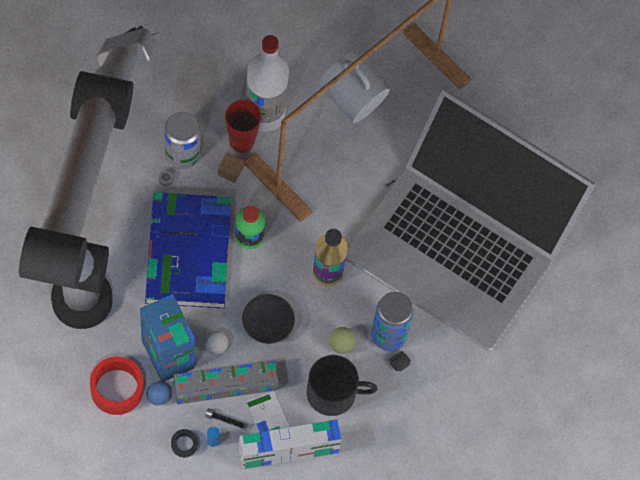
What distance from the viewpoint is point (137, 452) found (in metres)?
4.224

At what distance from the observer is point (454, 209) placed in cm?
442.1

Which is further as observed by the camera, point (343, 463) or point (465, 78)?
point (465, 78)

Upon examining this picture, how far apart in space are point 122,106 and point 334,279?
560 mm

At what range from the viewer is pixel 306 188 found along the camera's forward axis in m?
4.435

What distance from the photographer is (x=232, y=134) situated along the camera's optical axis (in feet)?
14.351

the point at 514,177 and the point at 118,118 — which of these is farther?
the point at 514,177

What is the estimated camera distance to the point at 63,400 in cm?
425.3

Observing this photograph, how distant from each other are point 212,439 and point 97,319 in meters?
0.312

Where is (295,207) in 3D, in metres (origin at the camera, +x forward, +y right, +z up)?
(4.406, -0.046, 0.061)

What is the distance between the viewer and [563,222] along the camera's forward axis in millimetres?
4336

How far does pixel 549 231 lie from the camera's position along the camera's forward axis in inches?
171.74

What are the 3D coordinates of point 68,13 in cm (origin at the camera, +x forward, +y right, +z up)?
(454.6, -48.5, 43.7)

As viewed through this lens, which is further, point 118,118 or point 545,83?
point 545,83

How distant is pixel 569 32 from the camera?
458.9 cm

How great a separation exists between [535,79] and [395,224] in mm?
418

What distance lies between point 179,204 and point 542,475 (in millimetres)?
835
